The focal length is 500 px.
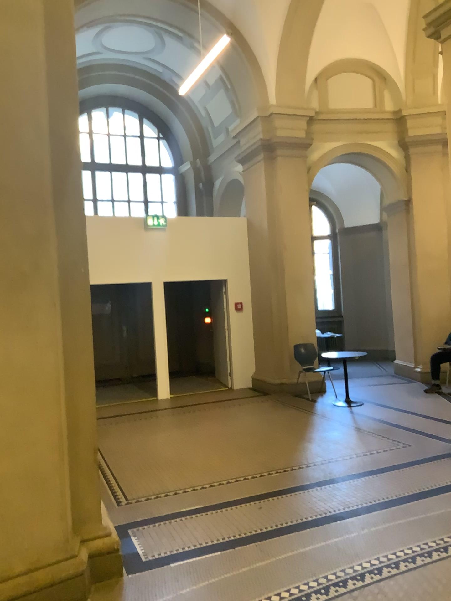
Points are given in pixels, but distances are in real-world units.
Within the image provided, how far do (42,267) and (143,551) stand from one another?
188cm

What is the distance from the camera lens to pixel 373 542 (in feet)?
10.4

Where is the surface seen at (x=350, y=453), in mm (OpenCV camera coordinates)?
(1207, 1531, 4824)

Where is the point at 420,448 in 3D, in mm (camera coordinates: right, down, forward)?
(1880, 1482, 4812)

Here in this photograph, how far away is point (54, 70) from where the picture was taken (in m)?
2.88

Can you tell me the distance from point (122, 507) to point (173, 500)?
408mm

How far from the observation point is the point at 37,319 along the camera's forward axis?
272 centimetres

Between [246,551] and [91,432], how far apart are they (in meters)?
1.22

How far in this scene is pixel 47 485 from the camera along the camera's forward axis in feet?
8.84

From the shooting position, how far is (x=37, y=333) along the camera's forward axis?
2.71 metres

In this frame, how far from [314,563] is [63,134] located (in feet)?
9.63

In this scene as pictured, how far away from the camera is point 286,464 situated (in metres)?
4.66

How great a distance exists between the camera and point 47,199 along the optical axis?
2871 mm

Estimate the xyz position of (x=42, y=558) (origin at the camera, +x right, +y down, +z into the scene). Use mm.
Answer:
(-964, 1402, 2654)

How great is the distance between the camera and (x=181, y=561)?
10.0 feet

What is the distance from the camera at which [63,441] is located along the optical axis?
280 centimetres
